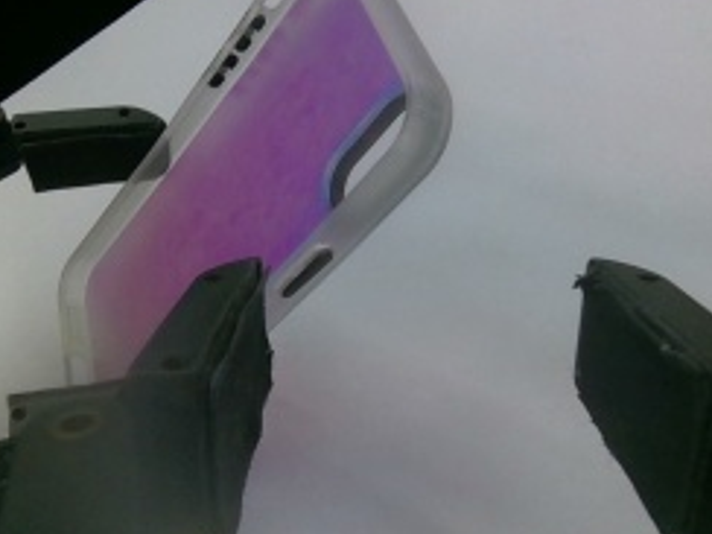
The camera sees the case @ <261, 161> at a depth of 150 millimeters.
Measured from the camera, the surface at <520, 202> is 270 millimeters away.
From the viewpoint of this photo, the surface at <217, 465> is 74 millimeters away.
The distance between the lens and the surface at <561, 503> is 193 millimeters.
Comparing the surface at <687, 453> with the surface at <36, 135>, the nearer to the camera is the surface at <687, 453>.
Measured from the camera, the surface at <445, 71> is 340 millimeters away.
From where the picture was taken, the surface at <404, 366> is about 238 millimeters away.
